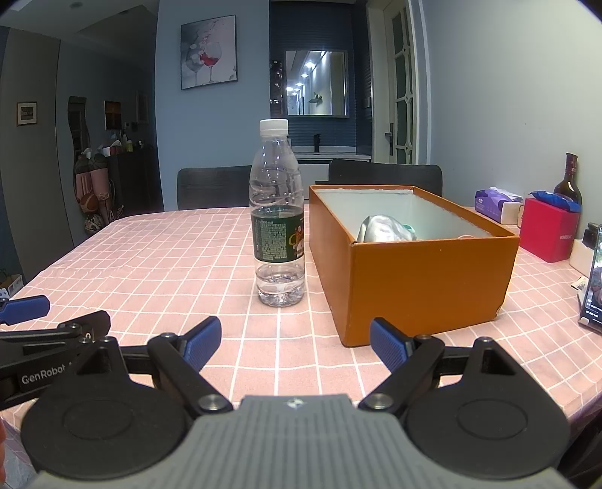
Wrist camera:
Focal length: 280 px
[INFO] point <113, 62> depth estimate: 2394mm
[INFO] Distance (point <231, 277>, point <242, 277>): 19mm
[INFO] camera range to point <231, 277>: 440mm
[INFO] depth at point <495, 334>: 274mm
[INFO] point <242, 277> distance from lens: 436mm
